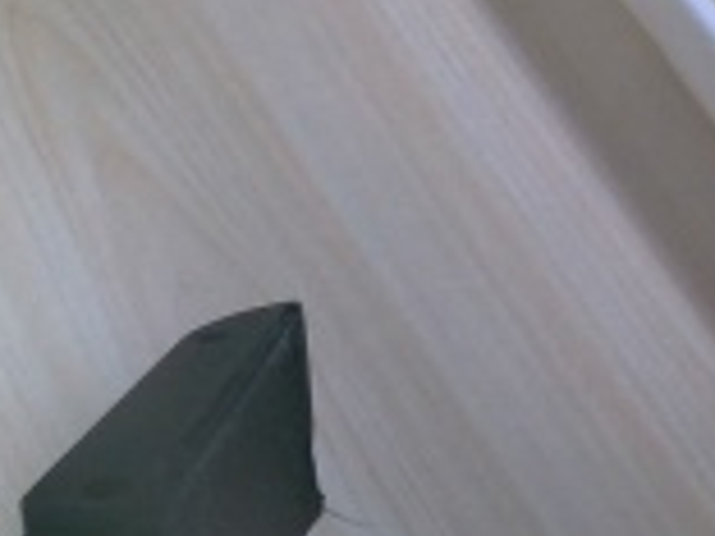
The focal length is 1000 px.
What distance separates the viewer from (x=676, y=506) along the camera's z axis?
0.594 ft

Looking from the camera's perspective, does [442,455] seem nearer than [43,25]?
Yes

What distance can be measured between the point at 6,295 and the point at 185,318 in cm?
4.4

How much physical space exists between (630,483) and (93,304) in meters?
0.124

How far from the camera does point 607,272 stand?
19.2 centimetres

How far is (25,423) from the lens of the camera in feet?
0.775

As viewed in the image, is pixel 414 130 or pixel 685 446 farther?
pixel 414 130

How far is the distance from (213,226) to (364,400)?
5.2 centimetres

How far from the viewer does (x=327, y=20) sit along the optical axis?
0.733 feet

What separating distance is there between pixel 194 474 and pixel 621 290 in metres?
0.133

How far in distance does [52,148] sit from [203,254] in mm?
46

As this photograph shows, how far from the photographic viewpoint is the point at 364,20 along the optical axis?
22.0 centimetres

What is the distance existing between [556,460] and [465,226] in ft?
0.167

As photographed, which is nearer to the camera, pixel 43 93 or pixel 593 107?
pixel 593 107

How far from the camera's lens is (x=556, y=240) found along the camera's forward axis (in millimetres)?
197

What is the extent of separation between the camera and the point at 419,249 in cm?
20.8

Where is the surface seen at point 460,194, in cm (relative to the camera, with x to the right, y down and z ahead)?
(2.2, -1.5, 20.6)

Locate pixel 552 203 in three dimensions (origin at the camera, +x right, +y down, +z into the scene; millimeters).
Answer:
(39, -13, 198)

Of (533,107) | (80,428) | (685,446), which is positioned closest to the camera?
(685,446)

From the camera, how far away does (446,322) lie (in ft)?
0.668

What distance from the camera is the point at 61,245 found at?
240mm

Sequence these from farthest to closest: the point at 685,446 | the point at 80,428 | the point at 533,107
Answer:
the point at 80,428, the point at 533,107, the point at 685,446

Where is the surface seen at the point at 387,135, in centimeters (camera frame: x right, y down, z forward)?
(0.7, -2.8, 21.5)
